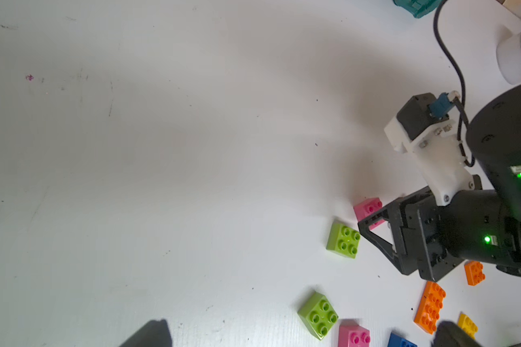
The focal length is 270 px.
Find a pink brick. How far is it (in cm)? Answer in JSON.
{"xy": [352, 335], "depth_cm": 31.1}
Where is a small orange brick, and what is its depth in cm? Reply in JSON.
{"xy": [428, 314], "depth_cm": 38.3}
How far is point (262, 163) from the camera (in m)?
0.304
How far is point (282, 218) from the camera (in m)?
0.307
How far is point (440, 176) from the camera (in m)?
0.242
